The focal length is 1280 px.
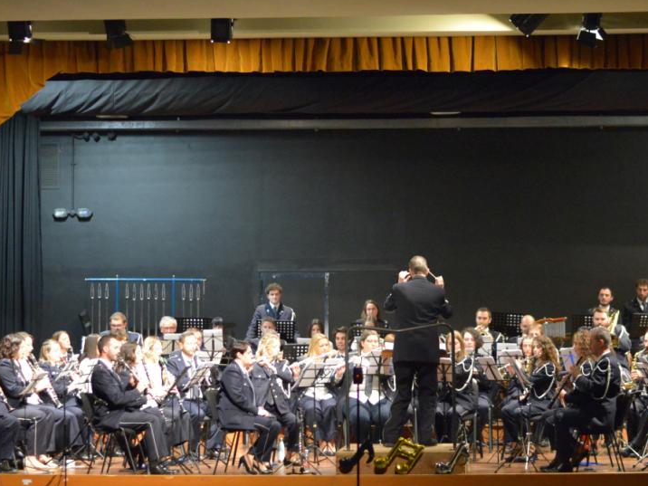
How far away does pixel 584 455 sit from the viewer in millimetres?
9743

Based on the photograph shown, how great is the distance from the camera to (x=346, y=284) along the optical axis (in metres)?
15.4

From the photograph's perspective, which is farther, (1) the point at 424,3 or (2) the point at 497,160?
(2) the point at 497,160

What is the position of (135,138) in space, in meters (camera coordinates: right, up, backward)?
(-2.27, 1.27, -15.79)

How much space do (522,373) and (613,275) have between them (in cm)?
512

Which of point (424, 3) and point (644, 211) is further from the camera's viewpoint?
point (644, 211)

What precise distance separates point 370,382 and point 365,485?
2.98 m

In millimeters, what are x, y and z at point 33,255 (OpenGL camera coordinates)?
(-3379, -141, -15429)

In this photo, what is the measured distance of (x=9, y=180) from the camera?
50.4 feet

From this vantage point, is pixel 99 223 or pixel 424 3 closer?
pixel 424 3

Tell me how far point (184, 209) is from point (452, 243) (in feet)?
10.7

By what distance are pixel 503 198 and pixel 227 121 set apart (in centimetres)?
345

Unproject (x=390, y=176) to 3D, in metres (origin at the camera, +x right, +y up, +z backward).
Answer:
(0.80, 0.80, -15.37)

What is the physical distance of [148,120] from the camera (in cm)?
1557

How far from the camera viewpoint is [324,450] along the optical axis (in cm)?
1144

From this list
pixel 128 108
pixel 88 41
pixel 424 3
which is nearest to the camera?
pixel 424 3

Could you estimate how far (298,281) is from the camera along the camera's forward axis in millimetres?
15522

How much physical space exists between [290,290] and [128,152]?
260cm

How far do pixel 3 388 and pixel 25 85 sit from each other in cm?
269

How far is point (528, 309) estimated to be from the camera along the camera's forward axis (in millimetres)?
15193

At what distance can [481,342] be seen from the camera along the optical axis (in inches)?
471

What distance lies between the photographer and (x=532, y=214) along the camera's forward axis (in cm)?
1519

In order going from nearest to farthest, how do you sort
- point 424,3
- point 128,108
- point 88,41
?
1. point 424,3
2. point 88,41
3. point 128,108
